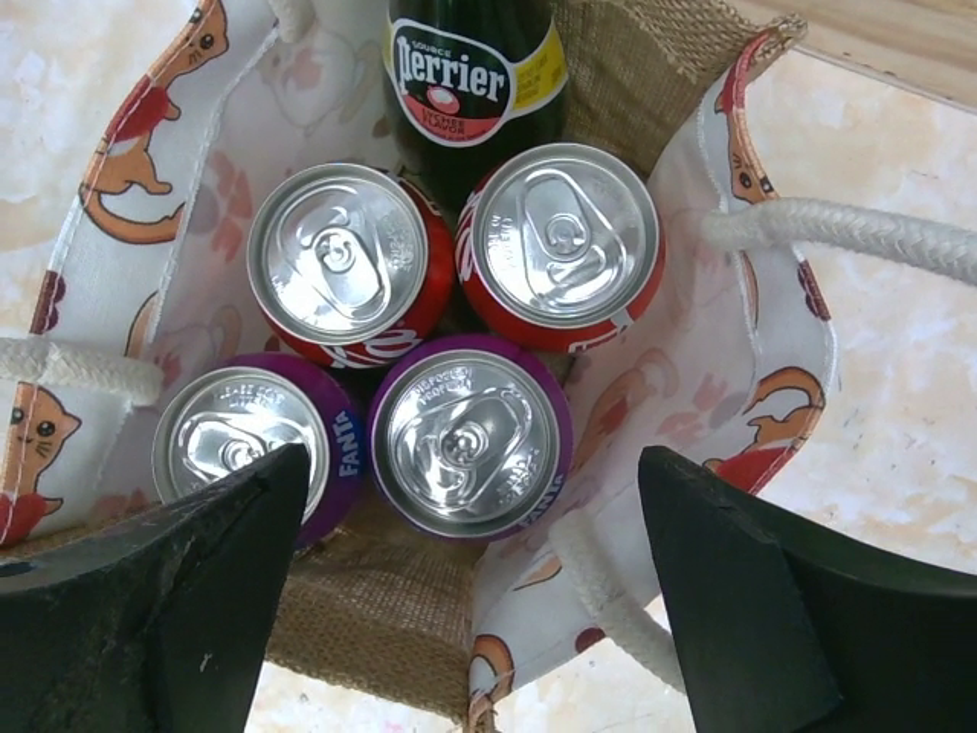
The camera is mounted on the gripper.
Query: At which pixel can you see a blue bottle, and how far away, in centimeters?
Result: I can't spot any blue bottle.
